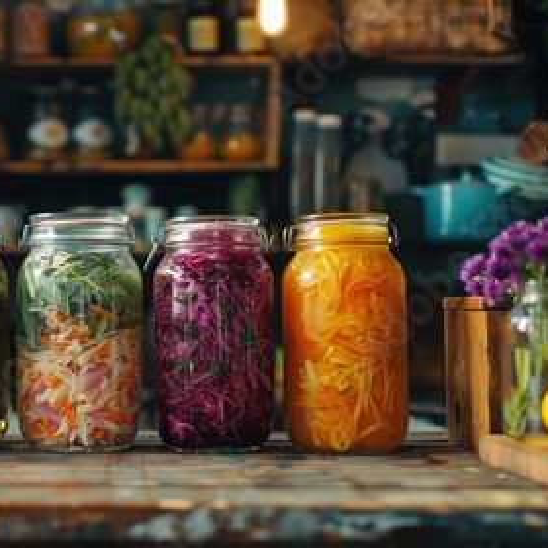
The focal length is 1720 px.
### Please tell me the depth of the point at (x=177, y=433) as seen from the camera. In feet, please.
About 4.3 feet.

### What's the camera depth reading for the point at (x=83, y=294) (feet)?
About 4.2 feet.

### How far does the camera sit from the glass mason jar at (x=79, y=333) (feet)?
About 4.2 feet.

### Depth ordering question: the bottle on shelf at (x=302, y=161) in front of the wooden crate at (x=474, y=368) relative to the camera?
No.

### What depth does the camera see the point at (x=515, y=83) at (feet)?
About 10.3 feet.

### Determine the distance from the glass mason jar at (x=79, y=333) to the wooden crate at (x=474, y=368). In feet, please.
About 1.0 feet.

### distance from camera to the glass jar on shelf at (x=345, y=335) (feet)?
About 4.2 feet.

